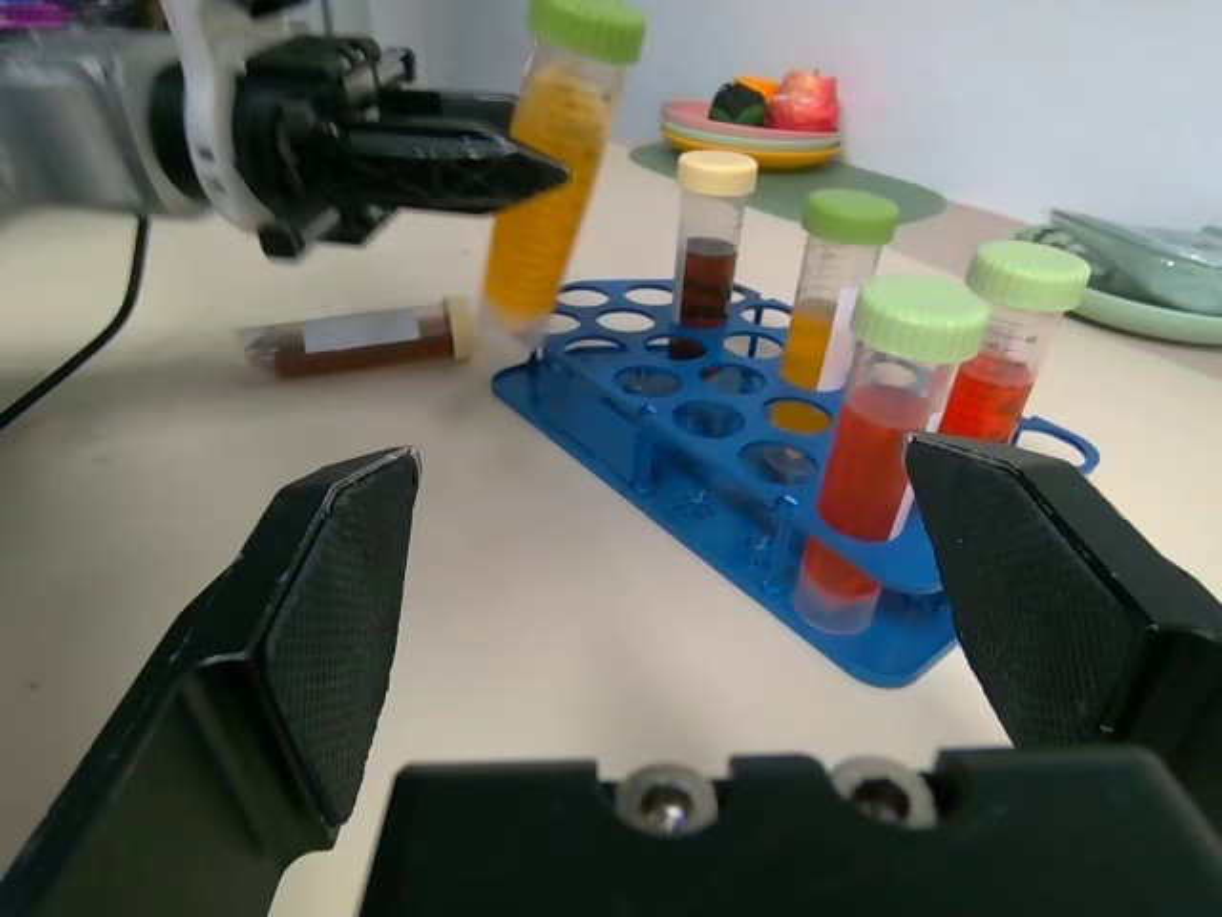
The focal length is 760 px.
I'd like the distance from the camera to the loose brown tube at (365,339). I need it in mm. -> 376 millimeters.
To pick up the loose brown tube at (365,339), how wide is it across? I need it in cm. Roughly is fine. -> 3 centimeters.
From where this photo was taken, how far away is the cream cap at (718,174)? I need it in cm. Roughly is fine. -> 31 centimeters.
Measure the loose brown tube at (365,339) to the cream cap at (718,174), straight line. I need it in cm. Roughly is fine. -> 19 centimeters.
